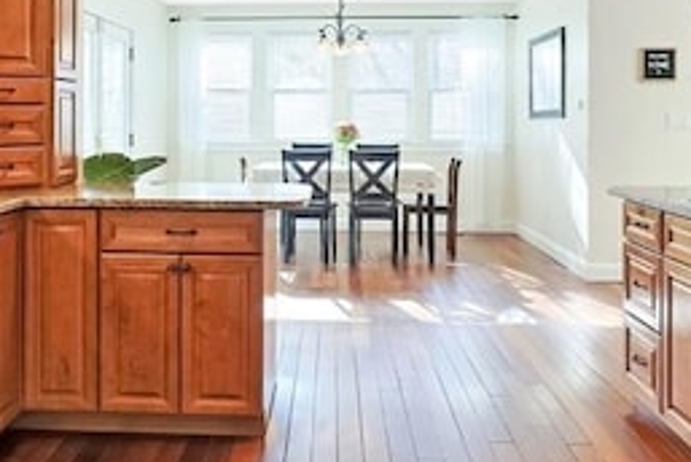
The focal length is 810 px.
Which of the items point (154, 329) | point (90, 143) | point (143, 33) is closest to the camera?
point (154, 329)

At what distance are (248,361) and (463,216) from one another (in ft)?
18.8

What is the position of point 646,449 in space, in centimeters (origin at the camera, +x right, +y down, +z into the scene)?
(101, 73, 296)

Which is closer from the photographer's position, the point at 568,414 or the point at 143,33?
the point at 568,414

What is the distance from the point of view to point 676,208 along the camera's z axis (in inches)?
108

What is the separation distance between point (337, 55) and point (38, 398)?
5718mm

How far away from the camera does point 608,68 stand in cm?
601

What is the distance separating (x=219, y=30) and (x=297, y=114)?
118 cm

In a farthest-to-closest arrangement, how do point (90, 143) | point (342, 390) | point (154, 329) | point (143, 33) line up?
point (143, 33), point (90, 143), point (342, 390), point (154, 329)

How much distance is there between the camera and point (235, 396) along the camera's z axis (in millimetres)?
2870

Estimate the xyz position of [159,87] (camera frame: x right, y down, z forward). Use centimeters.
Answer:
(-187, -145, 788)

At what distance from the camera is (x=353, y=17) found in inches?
319

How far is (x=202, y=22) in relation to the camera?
806 cm

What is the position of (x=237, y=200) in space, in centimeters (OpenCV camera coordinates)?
(-38, -12, 281)

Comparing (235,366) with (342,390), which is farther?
(342,390)

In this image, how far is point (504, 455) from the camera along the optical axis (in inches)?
114

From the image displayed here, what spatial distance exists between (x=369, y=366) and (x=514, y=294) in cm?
192

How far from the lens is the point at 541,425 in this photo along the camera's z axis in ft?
10.4

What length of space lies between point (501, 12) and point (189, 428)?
6.24 metres

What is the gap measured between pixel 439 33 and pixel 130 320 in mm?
6047

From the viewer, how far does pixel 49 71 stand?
3044 mm

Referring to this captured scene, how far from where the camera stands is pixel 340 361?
12.7 feet

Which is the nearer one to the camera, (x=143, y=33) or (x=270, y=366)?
(x=270, y=366)
